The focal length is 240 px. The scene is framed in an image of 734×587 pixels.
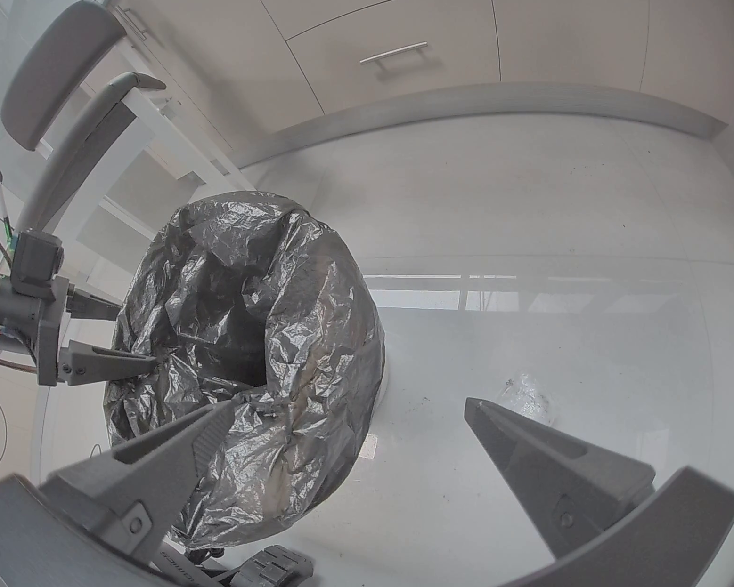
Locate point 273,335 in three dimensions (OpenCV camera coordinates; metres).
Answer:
(-0.051, 0.024, 0.127)

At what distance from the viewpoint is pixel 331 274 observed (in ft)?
0.445

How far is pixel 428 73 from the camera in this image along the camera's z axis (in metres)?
0.427

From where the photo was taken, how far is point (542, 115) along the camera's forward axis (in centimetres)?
47.4

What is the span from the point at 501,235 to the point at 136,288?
0.508 m

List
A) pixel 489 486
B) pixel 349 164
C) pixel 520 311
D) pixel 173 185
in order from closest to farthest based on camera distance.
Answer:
1. pixel 489 486
2. pixel 520 311
3. pixel 349 164
4. pixel 173 185

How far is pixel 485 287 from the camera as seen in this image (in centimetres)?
36.3

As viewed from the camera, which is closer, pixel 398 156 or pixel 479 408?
pixel 479 408

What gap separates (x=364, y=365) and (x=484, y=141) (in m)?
0.600

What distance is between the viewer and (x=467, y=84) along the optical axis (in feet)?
1.411

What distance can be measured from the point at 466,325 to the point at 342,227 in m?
0.318

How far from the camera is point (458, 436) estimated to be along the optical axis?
29.1 centimetres

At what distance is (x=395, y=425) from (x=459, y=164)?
20.42 inches

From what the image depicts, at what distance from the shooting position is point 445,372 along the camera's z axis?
0.333 m

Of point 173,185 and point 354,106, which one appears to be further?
point 173,185

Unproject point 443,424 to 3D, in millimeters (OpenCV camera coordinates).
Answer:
(104, 176, 304)

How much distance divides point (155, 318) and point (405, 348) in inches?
12.49

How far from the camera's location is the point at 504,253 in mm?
374

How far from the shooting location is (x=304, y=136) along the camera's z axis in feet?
2.290

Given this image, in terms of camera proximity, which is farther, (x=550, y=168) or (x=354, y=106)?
(x=354, y=106)

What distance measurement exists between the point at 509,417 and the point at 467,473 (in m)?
0.284

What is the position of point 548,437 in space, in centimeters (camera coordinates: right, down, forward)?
(5.4, 4.2, 5.7)

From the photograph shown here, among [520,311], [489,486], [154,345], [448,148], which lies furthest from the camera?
[448,148]
